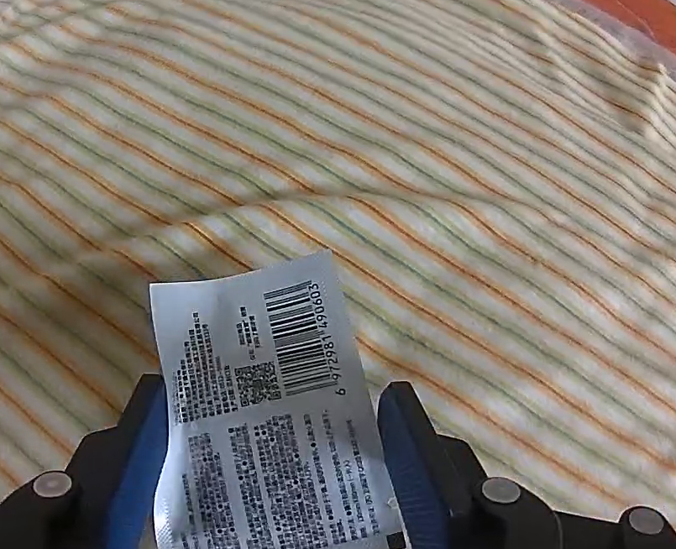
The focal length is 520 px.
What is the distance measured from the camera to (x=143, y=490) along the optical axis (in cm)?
8.6

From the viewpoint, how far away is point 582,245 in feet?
0.537

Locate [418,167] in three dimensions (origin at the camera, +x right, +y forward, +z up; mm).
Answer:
(27, 168, 35)

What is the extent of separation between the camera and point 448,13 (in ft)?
0.673

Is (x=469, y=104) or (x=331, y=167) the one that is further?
(x=469, y=104)

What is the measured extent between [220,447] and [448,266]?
0.084 m

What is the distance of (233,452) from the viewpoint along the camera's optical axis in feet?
0.378

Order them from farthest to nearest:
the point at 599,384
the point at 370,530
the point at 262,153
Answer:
1. the point at 262,153
2. the point at 599,384
3. the point at 370,530

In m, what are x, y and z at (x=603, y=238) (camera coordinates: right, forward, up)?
(0.095, 0.167, 0.012)

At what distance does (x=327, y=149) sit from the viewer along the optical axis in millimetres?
167

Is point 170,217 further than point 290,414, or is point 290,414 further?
point 170,217

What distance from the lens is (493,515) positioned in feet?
0.248

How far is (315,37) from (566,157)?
0.108 metres

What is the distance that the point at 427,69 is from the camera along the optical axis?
18.9 cm

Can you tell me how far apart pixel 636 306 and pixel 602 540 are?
0.354ft

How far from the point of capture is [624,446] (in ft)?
0.449

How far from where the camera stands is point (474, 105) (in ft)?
0.607

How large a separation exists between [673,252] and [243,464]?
0.168m

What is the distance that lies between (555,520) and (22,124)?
20.2cm

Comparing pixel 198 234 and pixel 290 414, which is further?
pixel 198 234

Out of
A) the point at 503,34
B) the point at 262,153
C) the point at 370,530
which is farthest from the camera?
the point at 503,34

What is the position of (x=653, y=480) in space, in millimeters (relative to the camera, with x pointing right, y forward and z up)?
(102, 133, -65)

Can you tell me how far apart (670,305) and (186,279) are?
165 mm
